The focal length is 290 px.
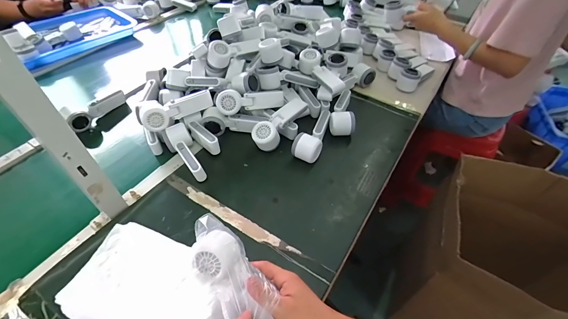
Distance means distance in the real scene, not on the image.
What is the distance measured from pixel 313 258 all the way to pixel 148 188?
37.4 cm

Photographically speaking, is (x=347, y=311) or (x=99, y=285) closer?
(x=99, y=285)

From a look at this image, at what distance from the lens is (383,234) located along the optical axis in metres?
1.414

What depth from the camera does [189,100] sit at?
68.7 cm

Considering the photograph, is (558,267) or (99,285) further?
(558,267)

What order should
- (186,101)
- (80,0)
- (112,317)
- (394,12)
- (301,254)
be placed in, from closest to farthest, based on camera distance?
1. (112,317)
2. (301,254)
3. (186,101)
4. (394,12)
5. (80,0)

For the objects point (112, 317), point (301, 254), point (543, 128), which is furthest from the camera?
point (543, 128)

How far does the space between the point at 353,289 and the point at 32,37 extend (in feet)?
4.908

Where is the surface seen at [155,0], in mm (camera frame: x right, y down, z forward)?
(-566, -700, 1272)

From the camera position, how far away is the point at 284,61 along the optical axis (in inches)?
32.37

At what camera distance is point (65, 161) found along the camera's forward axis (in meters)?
0.440

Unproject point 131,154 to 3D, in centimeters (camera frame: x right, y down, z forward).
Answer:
(-37.1, -1.3, 70.2)

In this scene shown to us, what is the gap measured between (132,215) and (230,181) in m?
0.200

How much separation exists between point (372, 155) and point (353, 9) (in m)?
0.690

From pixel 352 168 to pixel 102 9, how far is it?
1264 mm

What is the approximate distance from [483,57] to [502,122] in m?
0.299

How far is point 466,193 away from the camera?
1.016 meters

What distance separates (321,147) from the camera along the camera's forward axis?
0.669 metres

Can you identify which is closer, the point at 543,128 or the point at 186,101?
the point at 186,101

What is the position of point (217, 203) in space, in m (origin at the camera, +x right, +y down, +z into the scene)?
(-0.138, 0.091, 0.594)

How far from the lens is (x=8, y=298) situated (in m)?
0.471

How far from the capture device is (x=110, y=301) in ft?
1.369

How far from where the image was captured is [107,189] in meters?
0.524
